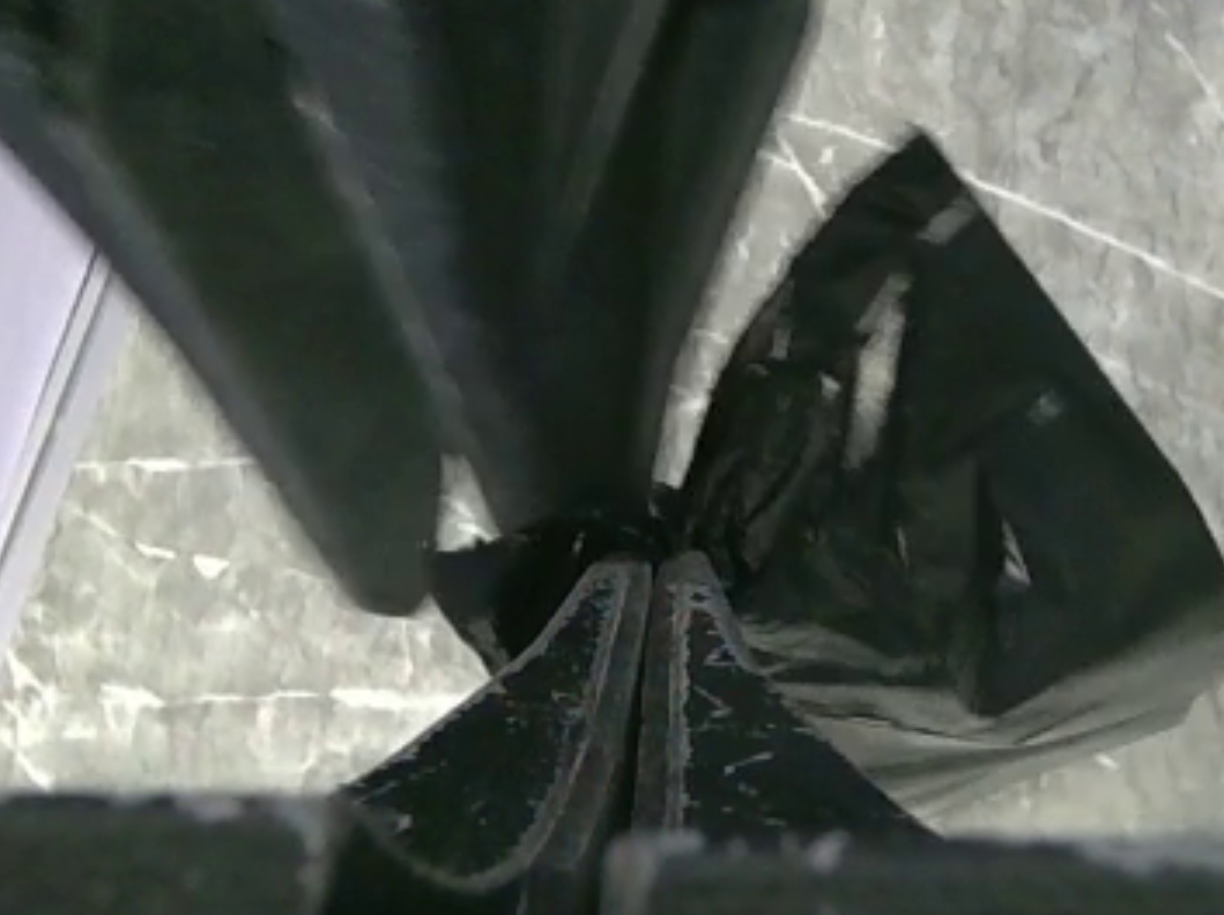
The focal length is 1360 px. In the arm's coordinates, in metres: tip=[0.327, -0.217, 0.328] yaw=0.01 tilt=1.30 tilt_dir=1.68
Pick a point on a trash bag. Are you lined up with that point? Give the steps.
Trash bag: pixel (972, 570)
Spot straight below the gripper: (1045, 852)
Gap right in the picture: about 0.027 m (as if seen from straight overhead; perspective puts the point's pixel left of the landing spot)
Gap up in the picture: about 0.010 m
Picture right, in the arm's axes = (cos(yaw), sin(yaw)) = (cos(0.01), sin(0.01)) = (1.000, 0.010)
Picture up, in the arm's axes = (-sin(yaw), cos(yaw)) = (-0.010, 1.000)
Move = gap right * picture right + gap up * picture up = 0.027 * (1.000, 0.010) + 0.010 * (-0.010, 1.000) = (0.027, 0.010) m
Target = tip + move = (0.327, -0.217) + (0.027, 0.010) = (0.354, -0.207) m
Distance to move = sqrt(0.027^2 + 0.010^2) = 0.029 m
Lined up (within 0.02 m)? 0.029 >= 0.02, so no
